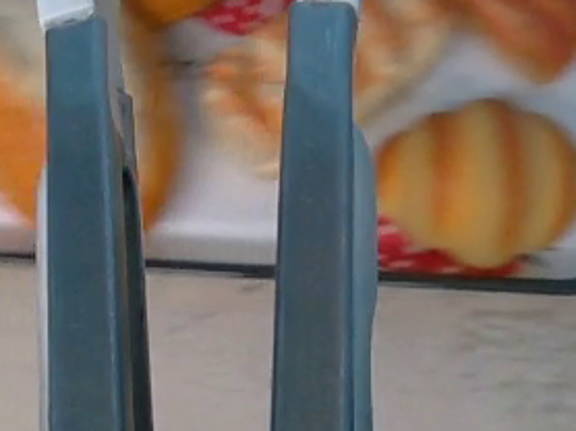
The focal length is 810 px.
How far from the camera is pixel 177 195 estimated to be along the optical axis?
368mm

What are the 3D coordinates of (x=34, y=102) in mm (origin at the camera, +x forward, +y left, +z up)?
(308, 97, 43)

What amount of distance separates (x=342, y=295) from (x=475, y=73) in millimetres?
337

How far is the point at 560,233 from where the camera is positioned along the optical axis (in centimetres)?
34.5

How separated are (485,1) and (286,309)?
327 millimetres

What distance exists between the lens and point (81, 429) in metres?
0.07

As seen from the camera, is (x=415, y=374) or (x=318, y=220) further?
(x=415, y=374)

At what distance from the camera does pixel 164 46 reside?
39.2 cm

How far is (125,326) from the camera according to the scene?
7.9 centimetres

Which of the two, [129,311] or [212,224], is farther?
[212,224]

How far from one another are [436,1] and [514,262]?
0.384 feet

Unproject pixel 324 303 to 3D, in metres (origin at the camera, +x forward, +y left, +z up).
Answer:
(0.080, -0.003, -0.009)

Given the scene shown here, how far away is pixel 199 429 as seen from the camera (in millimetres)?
336

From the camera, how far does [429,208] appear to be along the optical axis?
0.34 m

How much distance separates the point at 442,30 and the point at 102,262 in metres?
0.31

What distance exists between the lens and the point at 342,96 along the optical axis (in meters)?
0.09

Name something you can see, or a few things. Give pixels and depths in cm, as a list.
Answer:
- strawberry tray [531, 253]: 36.3 cm

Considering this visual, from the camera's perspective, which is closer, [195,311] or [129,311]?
[129,311]
